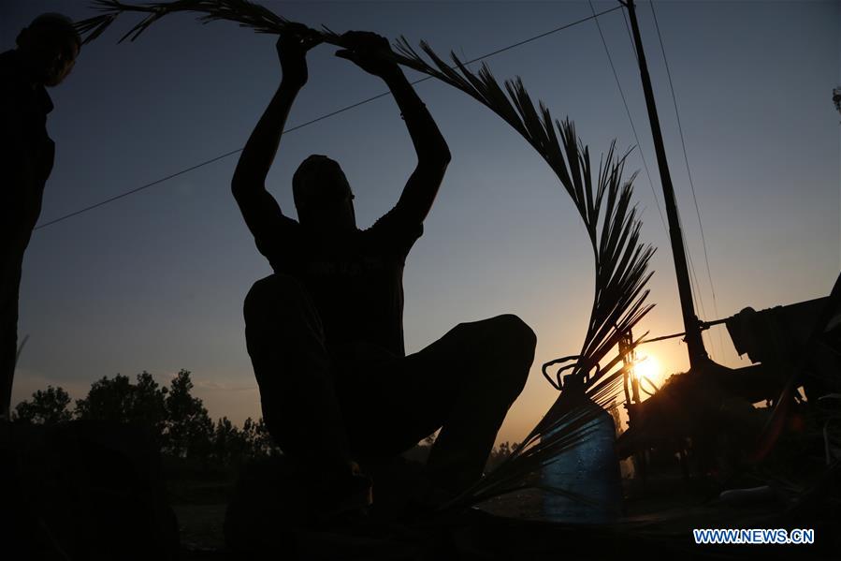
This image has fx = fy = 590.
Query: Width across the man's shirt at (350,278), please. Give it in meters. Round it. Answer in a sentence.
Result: The man's shirt at (350,278) is roughly 0.46 m across.
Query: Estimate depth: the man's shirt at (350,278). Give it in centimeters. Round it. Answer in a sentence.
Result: The estimated depth of the man's shirt at (350,278) from the camera is 197 cm.
